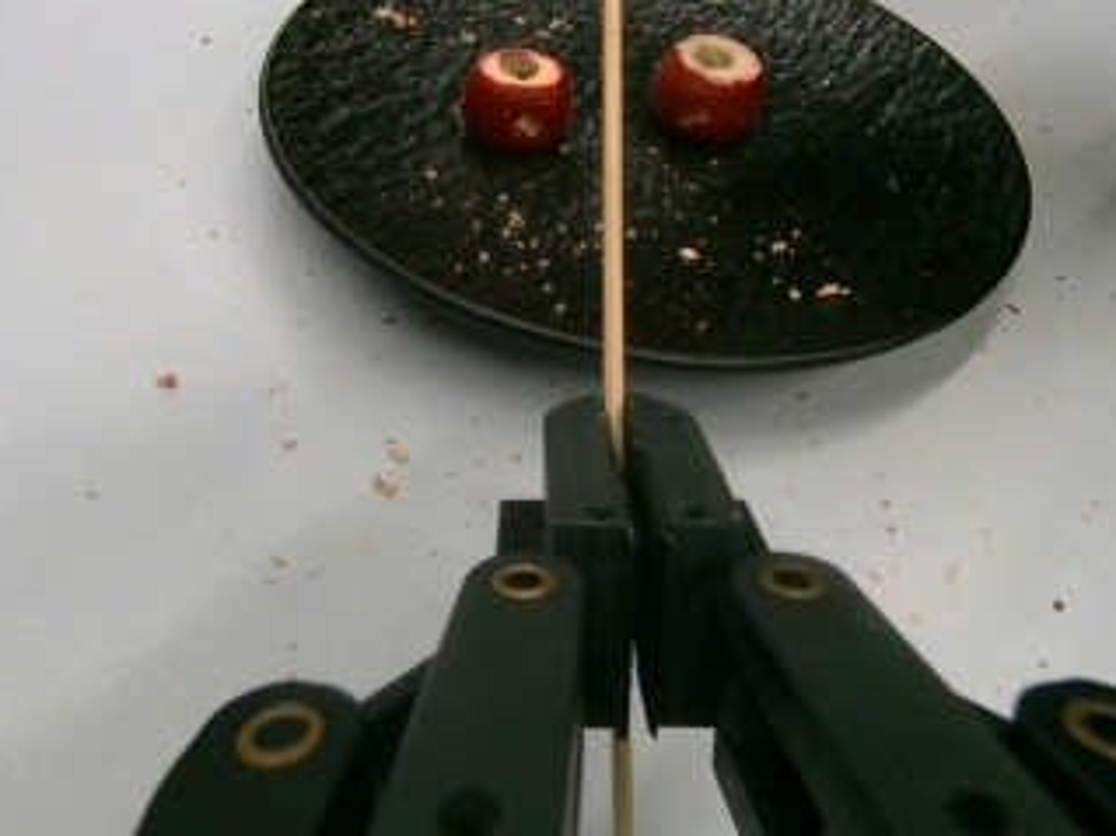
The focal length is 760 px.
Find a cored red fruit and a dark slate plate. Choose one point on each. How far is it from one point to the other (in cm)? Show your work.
Cored red fruit: pixel (516, 89), depth ≈ 19.7 cm
Dark slate plate: pixel (827, 236), depth ≈ 19.6 cm
Gap in the image plane ≈ 8.9 cm
Depth gap = 19.7 − 19.6 = 0.1 cm
Distance = √(gap in the image plane² + depth gap²) = √(8.9² + 0.1²) = 8.9 cm
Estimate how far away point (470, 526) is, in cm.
15.0
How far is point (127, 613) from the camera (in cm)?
13.4
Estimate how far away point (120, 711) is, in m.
0.124
